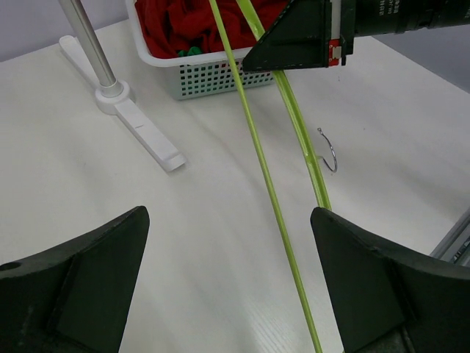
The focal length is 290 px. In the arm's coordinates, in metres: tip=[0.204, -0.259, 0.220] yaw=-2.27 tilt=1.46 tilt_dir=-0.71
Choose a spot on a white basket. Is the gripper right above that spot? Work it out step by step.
White basket: pixel (201, 75)
Where the gripper would land: (224, 300)
Gap right in the image ≈ -0.044 m
Gap up in the image ≈ 0.303 m
Image right, in the arm's axes = (cos(yaw), sin(yaw)) = (cos(-2.27), sin(-2.27)) = (-0.644, -0.765)
Image up, in the arm's axes = (-sin(yaw), cos(yaw)) = (0.765, -0.644)
Move = gap right × image right + gap up × image up = -0.044 × (-0.644, -0.765) + 0.303 × (0.765, -0.644) = (0.260, -0.161) m
New position = tip + move = (0.204, -0.259) + (0.260, -0.161) = (0.464, -0.420) m
Length of the move = √(0.260² + (-0.161)²) = 0.306 m
Lined up (within 0.02 m)? 0.306 ≥ 0.02, so no
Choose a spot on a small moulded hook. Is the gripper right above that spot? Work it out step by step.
Small moulded hook: pixel (333, 169)
Where the gripper would land: (224, 300)
Gap right in the image ≈ 0.156 m
Gap up in the image ≈ 0.184 m
Image right, in the arm's axes = (cos(yaw), sin(yaw)) = (cos(-2.27), sin(-2.27)) = (-0.644, -0.765)
Image up, in the arm's axes = (-sin(yaw), cos(yaw)) = (0.765, -0.644)
Move = gap right × image right + gap up × image up = 0.156 × (-0.644, -0.765) + 0.184 × (0.765, -0.644) = (0.040, -0.238) m
New position = tip + move = (0.204, -0.259) + (0.040, -0.238) = (0.244, -0.497) m
Length of the move = √(0.040² + (-0.238)²) = 0.241 m
Lined up (within 0.02 m)? 0.241 ≥ 0.02, so no
